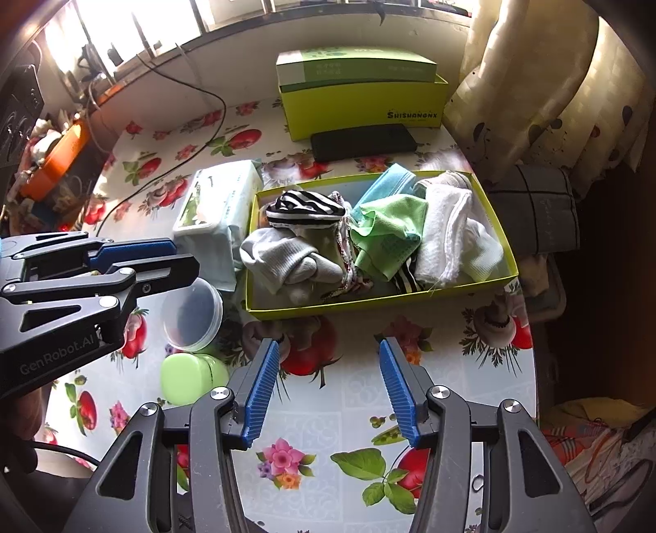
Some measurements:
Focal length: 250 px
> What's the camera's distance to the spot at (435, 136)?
Its depth is about 36.0 centimetres.
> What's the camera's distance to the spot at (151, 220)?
Its depth is about 34.8 centimetres.
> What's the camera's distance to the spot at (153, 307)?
Its depth is about 27.9 centimetres.
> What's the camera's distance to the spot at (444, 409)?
Its depth is about 6.8 centimetres.
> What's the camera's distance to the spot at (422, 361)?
Its depth is about 22.3 centimetres.
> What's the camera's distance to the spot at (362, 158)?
Its depth is about 34.4 centimetres.
